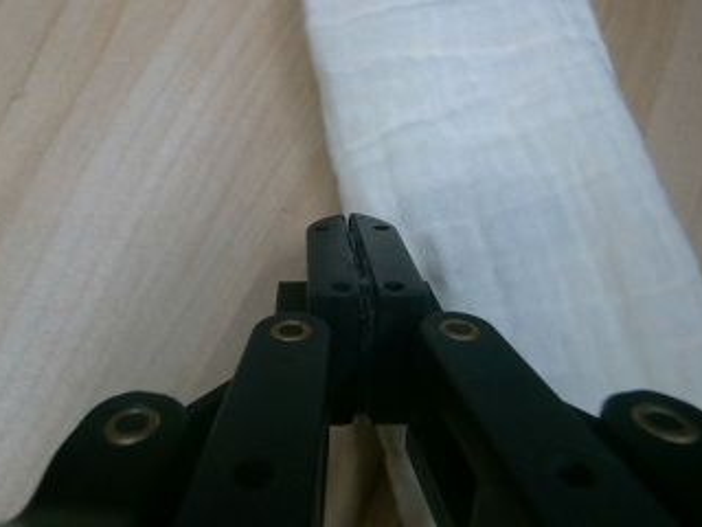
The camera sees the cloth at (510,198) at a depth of 10.8 cm.
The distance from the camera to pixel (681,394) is 10.2 cm.
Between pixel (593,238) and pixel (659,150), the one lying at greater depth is pixel (659,150).
